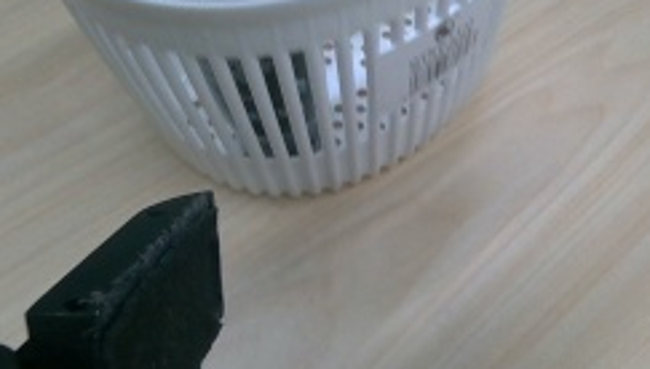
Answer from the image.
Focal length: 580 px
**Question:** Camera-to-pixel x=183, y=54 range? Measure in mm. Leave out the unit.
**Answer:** 151

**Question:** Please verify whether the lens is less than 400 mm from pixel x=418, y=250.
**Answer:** Yes

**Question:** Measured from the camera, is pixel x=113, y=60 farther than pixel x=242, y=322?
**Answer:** No

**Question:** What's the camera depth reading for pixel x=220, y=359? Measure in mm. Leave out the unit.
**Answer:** 196

